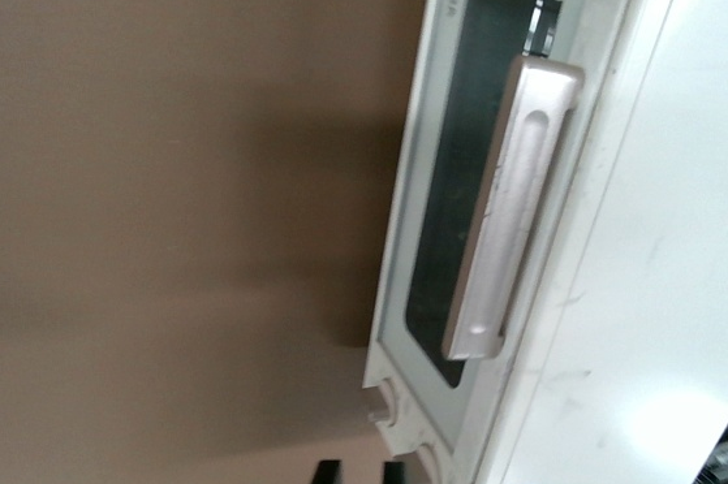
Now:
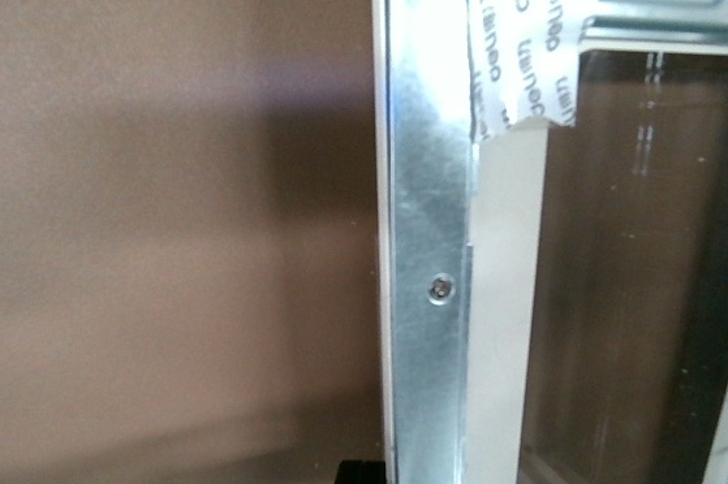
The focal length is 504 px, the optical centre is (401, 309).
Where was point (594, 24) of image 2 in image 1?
out of view
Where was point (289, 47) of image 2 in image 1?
out of view
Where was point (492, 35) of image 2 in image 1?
out of view
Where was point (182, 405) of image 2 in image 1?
[57, 69]
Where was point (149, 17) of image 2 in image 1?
out of view
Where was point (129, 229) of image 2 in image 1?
out of view
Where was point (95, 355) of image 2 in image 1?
[8, 21]
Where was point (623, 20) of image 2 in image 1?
out of view
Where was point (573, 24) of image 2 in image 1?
out of view
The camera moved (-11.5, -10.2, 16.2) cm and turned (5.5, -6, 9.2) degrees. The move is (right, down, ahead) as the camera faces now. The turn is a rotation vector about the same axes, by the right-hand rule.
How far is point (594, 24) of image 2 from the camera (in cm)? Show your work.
In image 1: out of view, so can't triangulate
Estimated depth ≈ 10.7 cm
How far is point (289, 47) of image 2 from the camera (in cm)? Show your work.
In image 1: out of view, so can't triangulate
Estimated depth ≈ 12.2 cm
